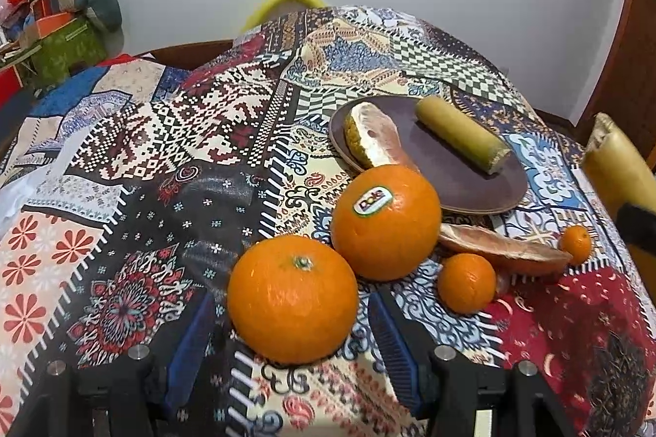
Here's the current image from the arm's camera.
If the photo were flipped vertically, which side would the peeled pomelo segment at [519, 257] be on, left or right? -> Right.
From the middle of the image, which direction, right or left, should a sideways sweep go so that it meets the patchwork cloth at [171, 186] on its way to the border? -> Left.
To bring the orange at [291, 290] into the middle of the view after focusing on the peeled pomelo segment, should I tell the operator to pan right or left? -> Left.
